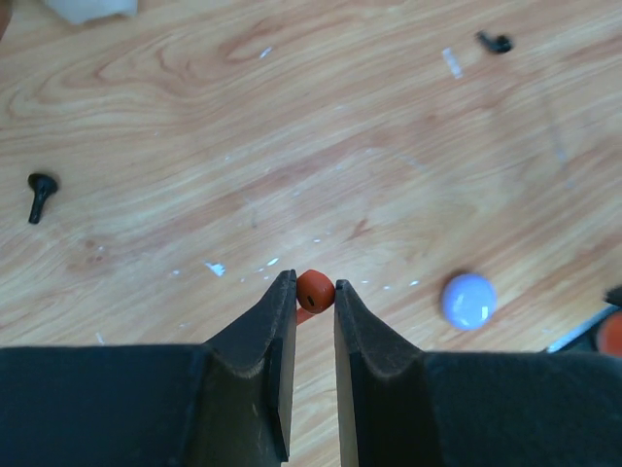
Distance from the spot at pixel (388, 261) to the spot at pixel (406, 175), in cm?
7.3 cm

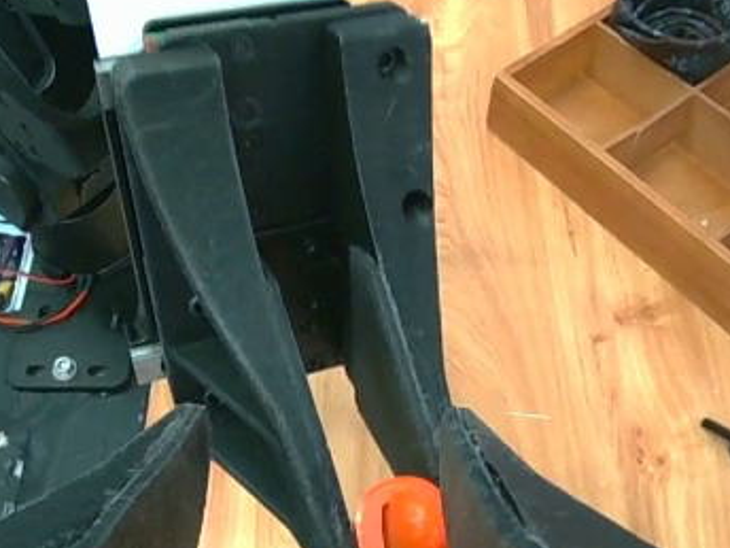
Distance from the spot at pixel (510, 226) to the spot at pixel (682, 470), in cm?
18.0 cm

